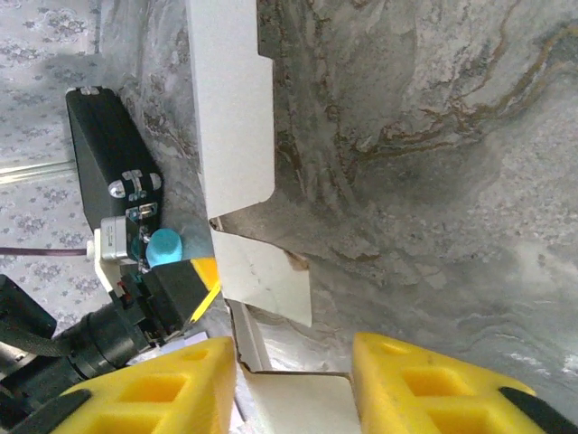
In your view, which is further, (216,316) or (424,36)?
(216,316)

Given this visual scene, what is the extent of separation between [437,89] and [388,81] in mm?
25

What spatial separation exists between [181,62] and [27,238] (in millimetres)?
695

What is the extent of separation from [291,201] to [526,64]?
16.1 cm

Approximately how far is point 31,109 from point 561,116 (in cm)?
80.3

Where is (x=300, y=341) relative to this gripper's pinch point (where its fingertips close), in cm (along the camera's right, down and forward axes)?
(0.7, 6.9, 20.5)

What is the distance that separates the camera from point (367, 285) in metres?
0.215

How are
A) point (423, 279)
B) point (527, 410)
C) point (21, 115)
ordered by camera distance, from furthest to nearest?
point (21, 115)
point (423, 279)
point (527, 410)

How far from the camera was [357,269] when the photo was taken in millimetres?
219

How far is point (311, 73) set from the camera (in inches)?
8.02

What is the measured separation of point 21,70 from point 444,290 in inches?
27.25

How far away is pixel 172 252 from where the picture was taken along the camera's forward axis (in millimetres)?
443

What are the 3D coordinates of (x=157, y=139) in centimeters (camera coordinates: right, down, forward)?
(-16.6, -9.7, 44.1)

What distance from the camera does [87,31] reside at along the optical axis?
1.774 feet

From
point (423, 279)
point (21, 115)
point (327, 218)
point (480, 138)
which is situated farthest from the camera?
point (21, 115)

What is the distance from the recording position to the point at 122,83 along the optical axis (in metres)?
0.492

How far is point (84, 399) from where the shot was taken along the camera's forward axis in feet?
0.204

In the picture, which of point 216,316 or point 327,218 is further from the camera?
point 216,316

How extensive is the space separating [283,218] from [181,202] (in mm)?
209

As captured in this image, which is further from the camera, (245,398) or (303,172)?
(245,398)

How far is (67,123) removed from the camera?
73.2 cm

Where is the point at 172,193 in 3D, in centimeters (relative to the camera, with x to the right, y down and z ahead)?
(-15.0, -3.0, 45.1)

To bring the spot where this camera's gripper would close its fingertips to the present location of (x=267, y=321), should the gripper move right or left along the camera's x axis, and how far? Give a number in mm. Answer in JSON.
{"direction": "left", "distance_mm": 23}

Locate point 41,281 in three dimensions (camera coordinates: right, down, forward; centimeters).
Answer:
(-55.1, 14.2, 77.2)

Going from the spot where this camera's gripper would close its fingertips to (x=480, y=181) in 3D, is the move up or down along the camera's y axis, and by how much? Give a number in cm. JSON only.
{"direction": "up", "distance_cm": 5.0}

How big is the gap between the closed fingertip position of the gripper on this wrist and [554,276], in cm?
10.8

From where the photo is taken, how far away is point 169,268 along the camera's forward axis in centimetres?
32.0
